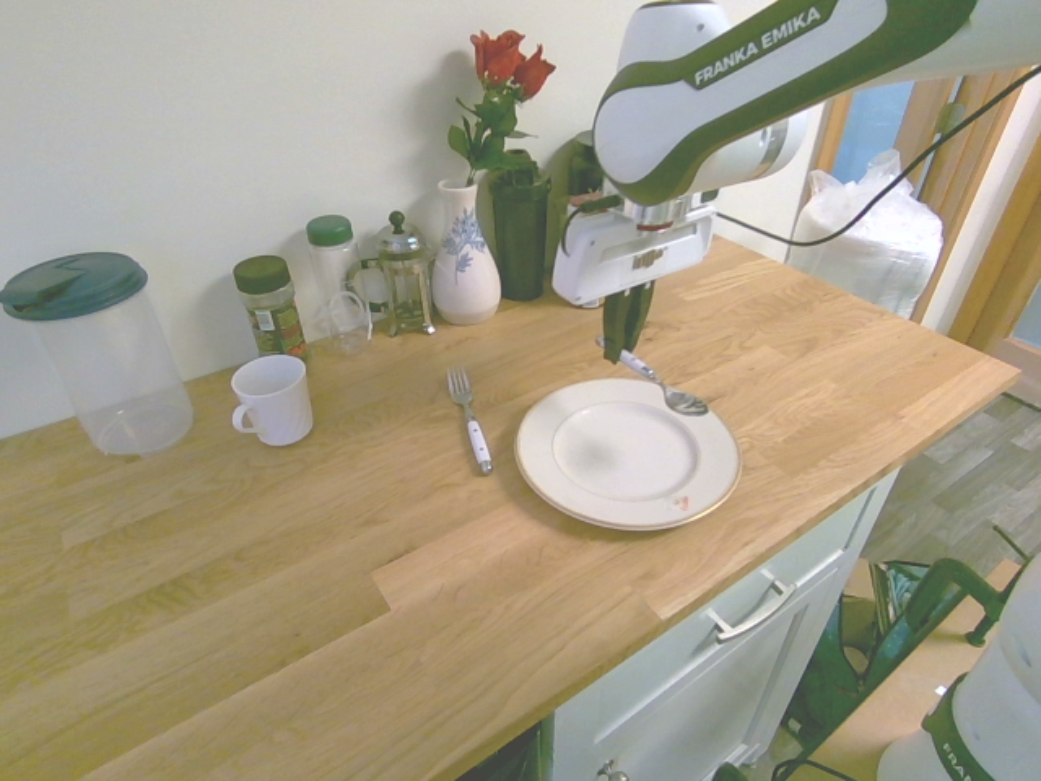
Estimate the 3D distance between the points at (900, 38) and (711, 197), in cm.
31.6
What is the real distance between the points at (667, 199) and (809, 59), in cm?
13.0
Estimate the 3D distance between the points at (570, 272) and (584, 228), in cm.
4.2
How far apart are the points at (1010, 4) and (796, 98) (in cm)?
10.1
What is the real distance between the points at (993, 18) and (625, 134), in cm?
21.0
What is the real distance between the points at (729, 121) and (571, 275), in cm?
22.7
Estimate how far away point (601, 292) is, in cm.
63.6
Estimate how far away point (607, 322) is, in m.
0.708
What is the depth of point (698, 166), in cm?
44.5
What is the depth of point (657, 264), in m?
0.669
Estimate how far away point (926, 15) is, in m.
0.318
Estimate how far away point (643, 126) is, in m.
0.442
